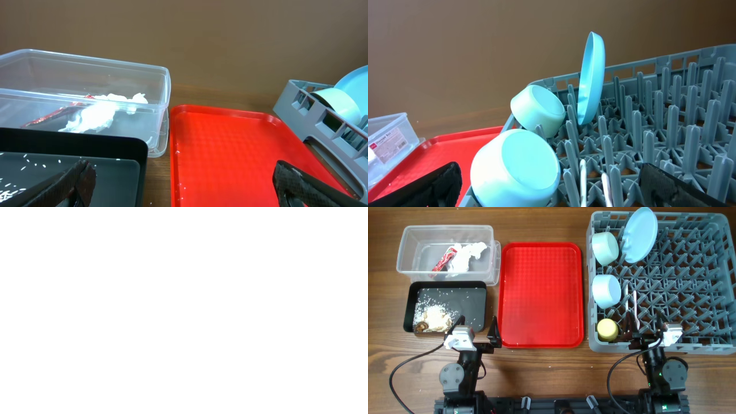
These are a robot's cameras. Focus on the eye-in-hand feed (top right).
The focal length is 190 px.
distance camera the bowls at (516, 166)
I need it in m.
The camera is 0.210 m from the bowls at (516, 166).

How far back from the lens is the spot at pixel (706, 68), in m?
The camera is 0.441 m from the spot at pixel (706, 68).

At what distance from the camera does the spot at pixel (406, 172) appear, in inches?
It's about 17.4 in away.

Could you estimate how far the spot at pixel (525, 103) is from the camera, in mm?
Somewhere near 341 mm.

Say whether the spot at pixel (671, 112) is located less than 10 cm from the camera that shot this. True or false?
false

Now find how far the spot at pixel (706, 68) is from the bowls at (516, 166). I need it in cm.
Around 49.7 cm.

